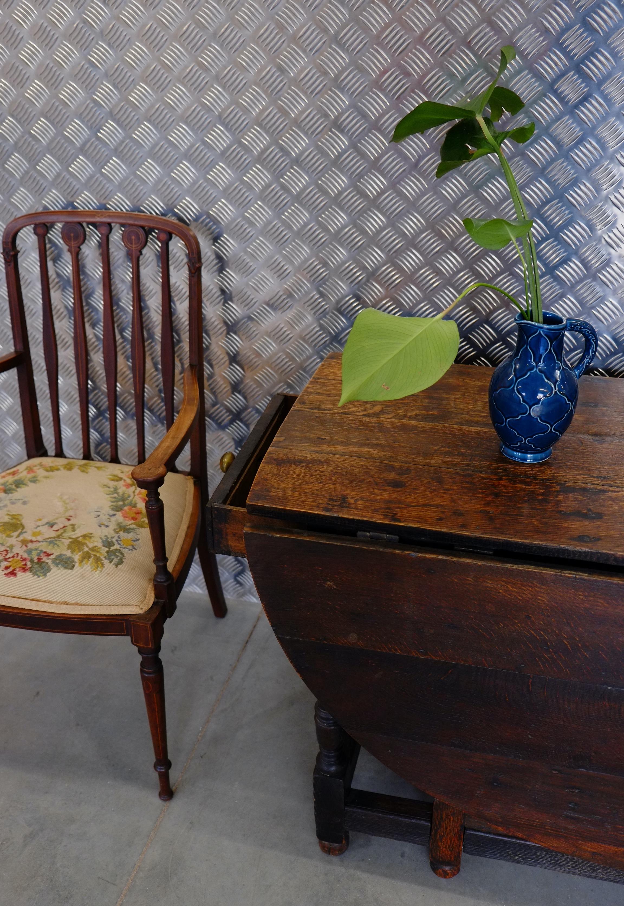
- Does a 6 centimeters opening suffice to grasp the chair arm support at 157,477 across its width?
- Yes
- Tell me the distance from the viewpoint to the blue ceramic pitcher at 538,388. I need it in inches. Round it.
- 58 inches
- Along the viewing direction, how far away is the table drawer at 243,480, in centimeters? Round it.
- 165 centimeters
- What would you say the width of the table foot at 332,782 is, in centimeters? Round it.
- 6 centimeters
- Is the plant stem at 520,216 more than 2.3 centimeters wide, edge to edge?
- No
